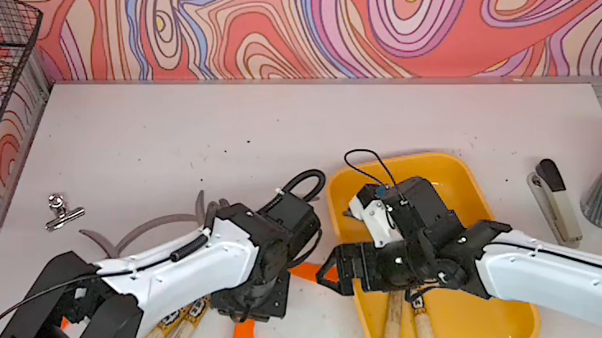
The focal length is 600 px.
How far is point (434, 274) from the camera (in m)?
0.688
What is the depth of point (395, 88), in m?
1.270
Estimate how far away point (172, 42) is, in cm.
119.3
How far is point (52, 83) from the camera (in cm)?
124.3
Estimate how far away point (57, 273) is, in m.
0.486
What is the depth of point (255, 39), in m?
1.189
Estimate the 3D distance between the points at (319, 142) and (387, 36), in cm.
25.8
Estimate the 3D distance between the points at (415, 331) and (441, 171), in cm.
27.2
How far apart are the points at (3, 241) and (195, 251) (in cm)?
58.2
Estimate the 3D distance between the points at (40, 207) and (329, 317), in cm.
53.3
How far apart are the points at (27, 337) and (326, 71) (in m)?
0.880
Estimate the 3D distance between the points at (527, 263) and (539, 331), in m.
0.304
